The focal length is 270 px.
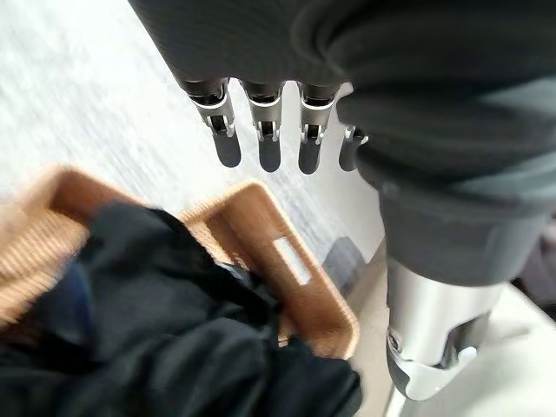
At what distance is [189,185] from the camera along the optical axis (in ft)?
1.90

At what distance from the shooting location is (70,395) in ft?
0.60

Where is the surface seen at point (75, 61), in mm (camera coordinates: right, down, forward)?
(-395, -307, 503)

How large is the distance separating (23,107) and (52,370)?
0.43 meters

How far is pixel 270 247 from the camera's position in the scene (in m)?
0.39

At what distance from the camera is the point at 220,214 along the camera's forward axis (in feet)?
1.33

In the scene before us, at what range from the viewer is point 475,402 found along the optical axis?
0.34 m

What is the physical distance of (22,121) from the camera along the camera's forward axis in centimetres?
41.3

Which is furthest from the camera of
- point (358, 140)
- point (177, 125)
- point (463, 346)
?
point (177, 125)

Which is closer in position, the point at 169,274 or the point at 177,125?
the point at 169,274

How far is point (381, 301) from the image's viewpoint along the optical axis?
0.52 metres

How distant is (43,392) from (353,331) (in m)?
0.31

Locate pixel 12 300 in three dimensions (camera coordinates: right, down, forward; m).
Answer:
(-0.248, 0.069, 0.242)

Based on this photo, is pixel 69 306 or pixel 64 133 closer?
pixel 69 306

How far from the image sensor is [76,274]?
8.09 inches

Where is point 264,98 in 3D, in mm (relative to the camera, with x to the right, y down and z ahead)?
(-10, -61, 131)

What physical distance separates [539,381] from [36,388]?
1.851ft

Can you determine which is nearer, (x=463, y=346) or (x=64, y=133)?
(x=463, y=346)

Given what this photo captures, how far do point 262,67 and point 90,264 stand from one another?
0.708 feet

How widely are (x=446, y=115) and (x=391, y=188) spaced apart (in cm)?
1.7

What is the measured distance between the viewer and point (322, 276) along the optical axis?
1.179 ft

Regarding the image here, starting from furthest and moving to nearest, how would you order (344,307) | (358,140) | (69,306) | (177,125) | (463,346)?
(177,125) → (344,307) → (69,306) → (358,140) → (463,346)
